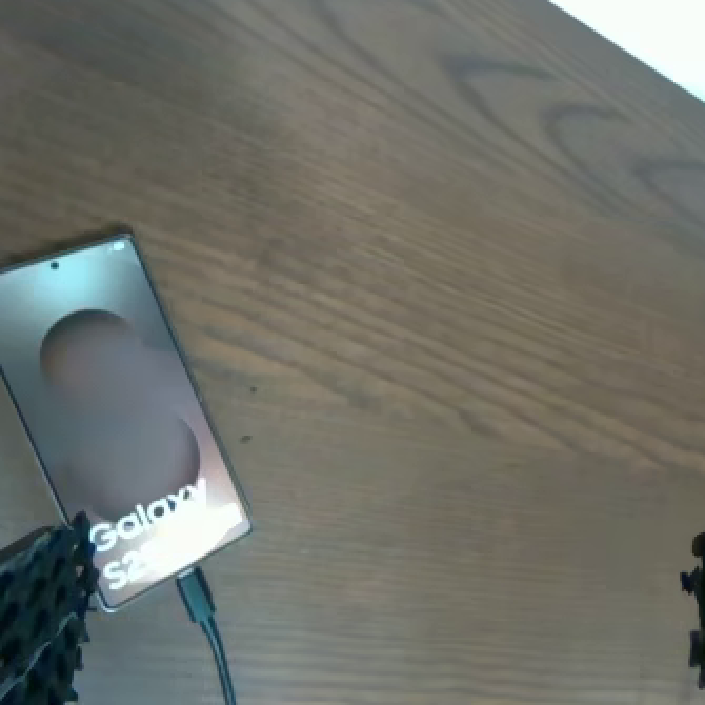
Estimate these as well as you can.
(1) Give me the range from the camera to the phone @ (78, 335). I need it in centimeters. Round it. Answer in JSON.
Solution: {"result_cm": 32}
